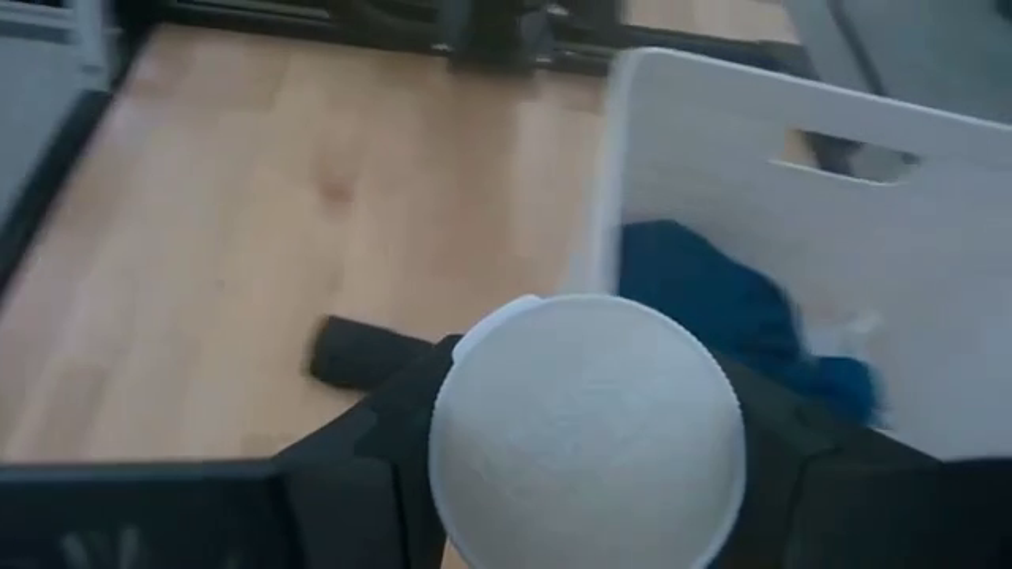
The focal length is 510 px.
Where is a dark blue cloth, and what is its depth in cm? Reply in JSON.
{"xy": [680, 277], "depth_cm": 32.9}
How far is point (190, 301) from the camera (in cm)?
38.8
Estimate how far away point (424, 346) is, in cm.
37.3
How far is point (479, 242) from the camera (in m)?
0.453
